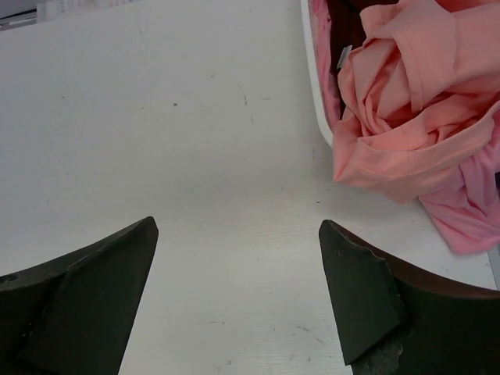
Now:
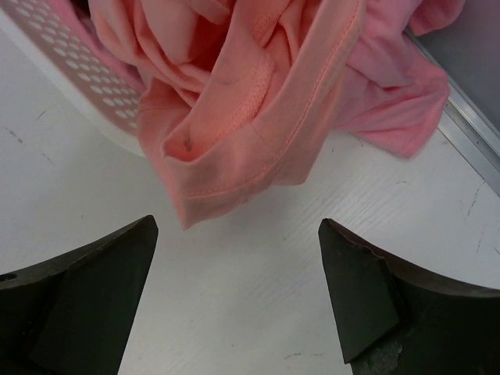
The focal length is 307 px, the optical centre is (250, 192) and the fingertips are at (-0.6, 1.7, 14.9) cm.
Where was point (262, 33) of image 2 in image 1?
[429, 128]
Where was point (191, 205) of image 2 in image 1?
[354, 169]
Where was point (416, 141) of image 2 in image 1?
[469, 248]
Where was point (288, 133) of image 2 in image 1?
[421, 166]
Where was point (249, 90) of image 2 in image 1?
[412, 141]
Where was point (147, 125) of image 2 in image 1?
[340, 133]
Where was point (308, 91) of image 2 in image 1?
[439, 157]
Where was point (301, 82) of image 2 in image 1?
[438, 151]
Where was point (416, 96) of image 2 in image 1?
[486, 222]
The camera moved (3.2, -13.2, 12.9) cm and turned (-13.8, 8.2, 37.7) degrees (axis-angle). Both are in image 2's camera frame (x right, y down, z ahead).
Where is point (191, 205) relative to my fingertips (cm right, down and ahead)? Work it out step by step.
Same point in image 1: (354, 169)
Lens distortion: small
Without the rotation = (354, 169) rotated by (13.8, -8.2, -37.7) degrees = (254, 51)
Disparity in y = 51 - 205 = -154 px
Pixels from centre = 51 - 192 = -141 px
Depth = (focal length · move down - pixels from centre · move ahead) / disparity = (307 · (-13.2) - (-141) · 12.9) / (-154) = (-4052.4 - (-1818.9)) / (-154) = -2233.5 / (-154) = 14.5 cm
Right of the camera = (x - centre x) · depth / focal length = (191 - 250) · 14.5 / 307 = -2.8 cm
Down from the camera = (y - centre y) · depth / focal length = (205 - 192) · 14.5 / 307 = 0.6 cm
Offset = (right, down, depth) - fingertips = (-2.8, 0.6, 14.5) - (-0.6, 1.7, 14.9) = (-2.2, -1.1, -0.4) cm
Would the fingertips close on that exact spot? maybe
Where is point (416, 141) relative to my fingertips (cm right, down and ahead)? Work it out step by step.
Same point in image 1: (469, 248)
Lens distortion: small
Without the rotation = (469, 248) rotated by (13.8, -8.2, -37.7) degrees = (384, 52)
Disparity in y = 52 - 141 = -89 px
Pixels from centre = 52 - 192 = -140 px
Depth = (focal length · move down - pixels from centre · move ahead) / disparity = (307 · (-13.2) - (-140) · 12.9) / (-89) = (-4052.4 - (-1806)) / (-89) = -2246.4 / (-89) = 25.2 cm
Right of the camera ≈ 13.8 cm
Down from the camera ≈ -4.2 cm
Offset = (right, down, depth) - fingertips = (13.8, -4.2, 25.2) - (-0.6, 1.7, 14.9) = (14.4, -5.9, 10.3) cm
Would the fingertips close on that exact spot? no
